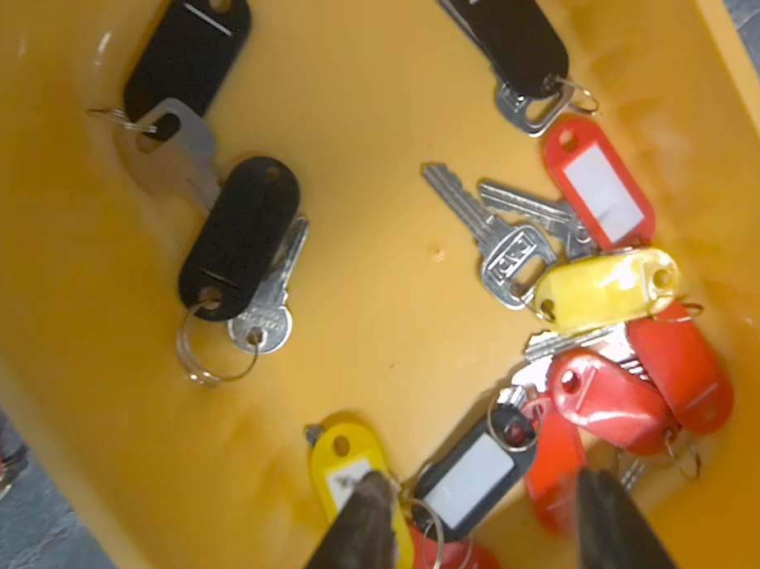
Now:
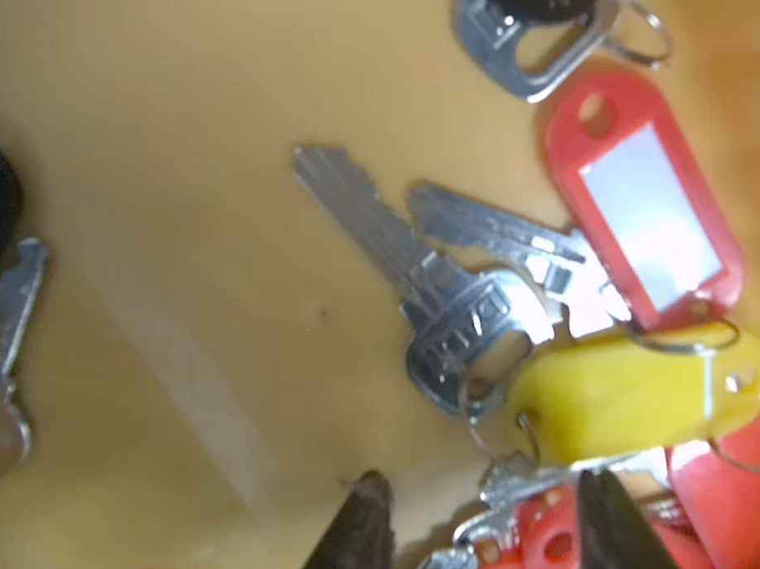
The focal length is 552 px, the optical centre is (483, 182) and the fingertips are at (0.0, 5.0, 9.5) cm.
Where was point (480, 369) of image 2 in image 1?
[519, 278]
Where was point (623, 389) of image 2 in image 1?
[598, 286]
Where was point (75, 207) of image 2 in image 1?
[321, 198]
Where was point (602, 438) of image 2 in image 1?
[591, 315]
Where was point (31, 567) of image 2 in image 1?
[283, 408]
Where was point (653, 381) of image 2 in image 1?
[614, 280]
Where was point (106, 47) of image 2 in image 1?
[338, 123]
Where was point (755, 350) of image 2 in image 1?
[668, 259]
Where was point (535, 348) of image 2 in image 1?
[548, 266]
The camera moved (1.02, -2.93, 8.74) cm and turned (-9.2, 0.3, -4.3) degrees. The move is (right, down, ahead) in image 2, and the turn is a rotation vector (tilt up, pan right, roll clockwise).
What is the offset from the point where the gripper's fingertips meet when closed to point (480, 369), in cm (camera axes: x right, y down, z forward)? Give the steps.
In image 1: (519, 278)
Lens distortion: small
Without the rotation = (519, 278) rotated by (9.2, -0.3, 4.3) degrees = (512, 191)
Disparity in y = 191 - 369 = -178 px
Pixels from centre = 191 - 182 = 9 px
Depth = (focal length × move down - pixels from centre × move ahead) / disparity = (552 × (-2.93) - 9 × 8.74) / (-178) = (-1617.36 - 78.66) / (-178) = -1696.02 / (-178) = 9.5 cm
Right of the camera ≈ 0.0 cm
Down from the camera ≈ 3.0 cm
From the fingertips = (right, down, depth) - fingertips = (0.0, 3.0, 9.5) - (0.0, 5.0, 9.5) = (0.0, -2.0, 0.0) cm
Is that point where the fingertips would close? maybe
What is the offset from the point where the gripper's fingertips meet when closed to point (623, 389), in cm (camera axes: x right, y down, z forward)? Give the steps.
In image 1: (598, 286)
Lens distortion: small
Without the rotation = (598, 286) rotated by (9.2, -0.3, 4.3) degrees = (588, 204)
Disparity in y = 204 - 389 = -185 px
Pixels from centre = 204 - 182 = 22 px
Depth = (focal length × move down - pixels from centre × move ahead) / disparity = (552 × (-2.93) - 22 × 8.74) / (-185) = (-1617.36 - 192.28) / (-185) = -1809.64 / (-185) = 9.8 cm
Right of the camera ≈ 2.5 cm
Down from the camera ≈ 3.4 cm
From the fingertips = (right, down, depth) - fingertips = (2.5, 3.4, 9.8) - (0.0, 5.0, 9.5) = (2.5, -1.6, 0.3) cm
Is that point where the fingertips would close? maybe
